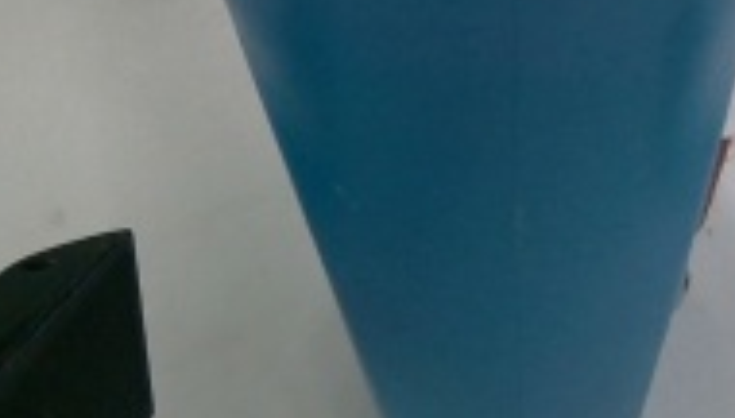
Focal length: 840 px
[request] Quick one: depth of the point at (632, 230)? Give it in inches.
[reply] 2.8 inches.
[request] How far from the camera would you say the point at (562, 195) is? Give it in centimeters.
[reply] 6.5 centimeters.
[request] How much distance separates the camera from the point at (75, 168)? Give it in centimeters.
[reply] 24.2 centimeters.
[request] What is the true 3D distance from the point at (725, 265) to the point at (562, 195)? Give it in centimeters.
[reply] 15.0 centimeters.
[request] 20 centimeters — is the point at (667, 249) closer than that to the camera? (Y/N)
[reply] Y.
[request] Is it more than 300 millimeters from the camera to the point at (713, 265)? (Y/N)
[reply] N.
